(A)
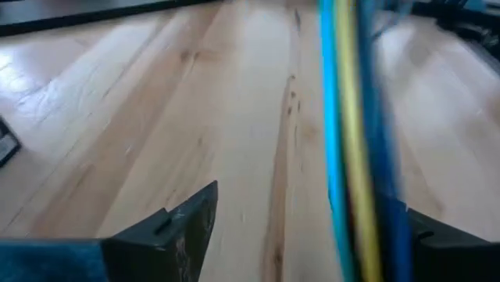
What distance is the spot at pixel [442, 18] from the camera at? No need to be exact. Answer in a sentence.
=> The distance from the camera to the spot at pixel [442, 18] is 38 cm.
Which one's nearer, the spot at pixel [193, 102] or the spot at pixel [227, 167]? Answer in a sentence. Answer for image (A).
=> Weighing the spot at pixel [193, 102] against the spot at pixel [227, 167] for camera distance, the nearer is the spot at pixel [227, 167].
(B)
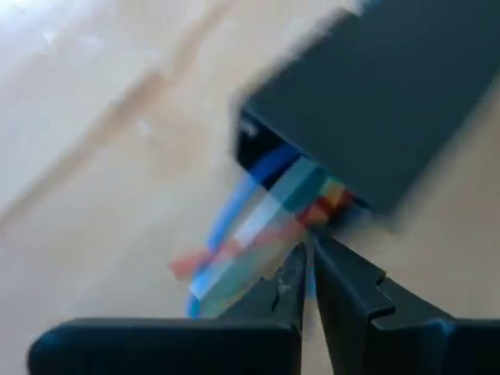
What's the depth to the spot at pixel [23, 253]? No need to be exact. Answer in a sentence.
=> From where the picture was taken, the spot at pixel [23, 253] is about 13 cm away.
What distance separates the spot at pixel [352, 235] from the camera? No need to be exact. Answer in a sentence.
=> Measured from the camera, the spot at pixel [352, 235] is 14 cm away.
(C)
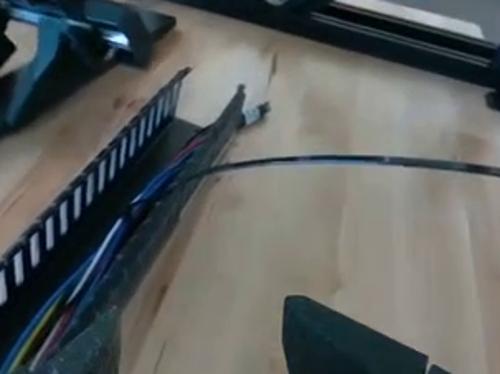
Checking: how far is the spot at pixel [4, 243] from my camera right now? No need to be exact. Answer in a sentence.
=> The distance between the lens and the spot at pixel [4, 243] is 29 cm.
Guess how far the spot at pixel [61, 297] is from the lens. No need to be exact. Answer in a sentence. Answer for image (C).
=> The range from the camera to the spot at pixel [61, 297] is 27 cm.
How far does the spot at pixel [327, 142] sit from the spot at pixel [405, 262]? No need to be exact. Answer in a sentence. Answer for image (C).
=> A string stretched from the spot at pixel [405, 262] to the spot at pixel [327, 142] would measure 13 cm.
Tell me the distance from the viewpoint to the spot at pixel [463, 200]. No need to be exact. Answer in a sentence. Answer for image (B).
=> Relative to the camera, the spot at pixel [463, 200] sits at a depth of 15 cm.
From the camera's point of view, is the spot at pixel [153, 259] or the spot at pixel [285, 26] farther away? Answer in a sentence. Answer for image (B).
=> Ranking the spot at pixel [285, 26] and the spot at pixel [153, 259] by depth, the farther comes out as the spot at pixel [285, 26].
